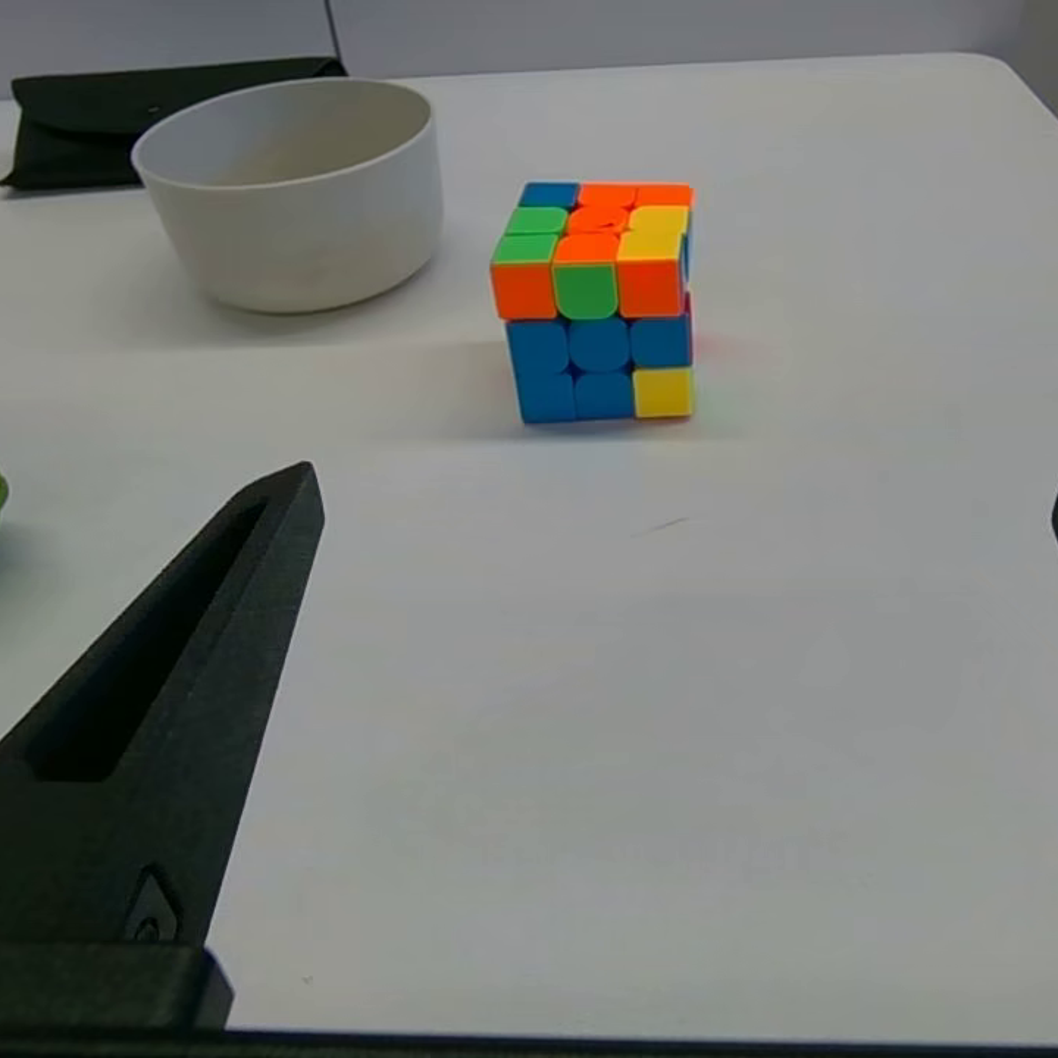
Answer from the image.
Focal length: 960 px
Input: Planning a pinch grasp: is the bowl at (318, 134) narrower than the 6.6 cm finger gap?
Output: no
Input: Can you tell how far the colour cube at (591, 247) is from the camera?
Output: approx. 28.3 cm
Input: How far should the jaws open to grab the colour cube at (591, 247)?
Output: approx. 5.8 cm
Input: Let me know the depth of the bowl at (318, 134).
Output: approx. 41.3 cm
